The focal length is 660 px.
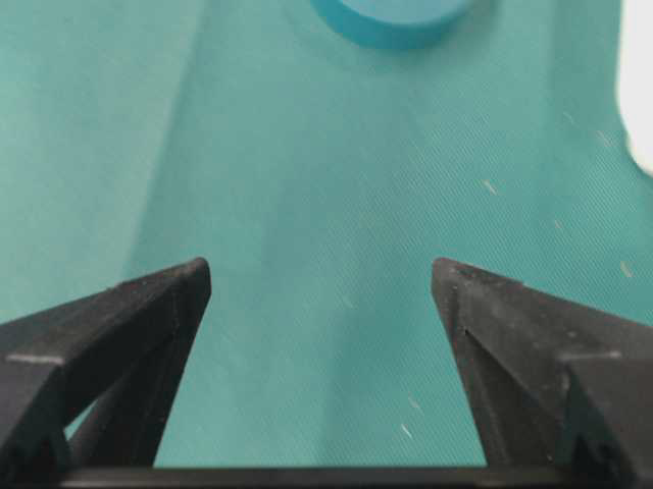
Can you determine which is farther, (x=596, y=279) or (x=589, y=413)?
(x=596, y=279)

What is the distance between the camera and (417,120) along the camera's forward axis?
10.11 inches

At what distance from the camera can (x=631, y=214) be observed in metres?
0.257

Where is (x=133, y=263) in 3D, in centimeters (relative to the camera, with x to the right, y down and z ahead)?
(-6.6, 0.3, 23.0)

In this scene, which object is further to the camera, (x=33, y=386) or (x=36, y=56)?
(x=36, y=56)

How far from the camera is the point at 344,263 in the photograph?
0.785 ft

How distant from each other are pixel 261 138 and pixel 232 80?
26 mm

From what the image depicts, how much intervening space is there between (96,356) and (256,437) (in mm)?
132

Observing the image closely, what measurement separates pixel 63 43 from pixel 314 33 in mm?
95

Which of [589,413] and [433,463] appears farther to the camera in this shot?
[433,463]

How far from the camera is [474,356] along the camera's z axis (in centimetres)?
13.1

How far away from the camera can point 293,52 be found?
0.846ft

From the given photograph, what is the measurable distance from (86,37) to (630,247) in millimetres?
222

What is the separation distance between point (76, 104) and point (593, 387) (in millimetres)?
215

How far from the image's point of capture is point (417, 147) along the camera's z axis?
0.254 m

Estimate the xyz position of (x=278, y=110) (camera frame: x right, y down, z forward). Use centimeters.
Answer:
(-1.7, -5.5, 25.1)

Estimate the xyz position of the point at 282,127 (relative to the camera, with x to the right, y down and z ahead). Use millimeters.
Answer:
(-15, -48, 250)

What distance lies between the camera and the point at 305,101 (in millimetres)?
253

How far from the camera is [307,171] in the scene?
24.6 centimetres

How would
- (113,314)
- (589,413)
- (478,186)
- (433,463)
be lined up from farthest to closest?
(478,186) → (433,463) → (113,314) → (589,413)

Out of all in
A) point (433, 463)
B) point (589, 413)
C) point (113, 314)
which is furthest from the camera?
point (433, 463)

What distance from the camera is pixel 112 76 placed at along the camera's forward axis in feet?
0.809

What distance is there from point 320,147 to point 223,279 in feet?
0.204
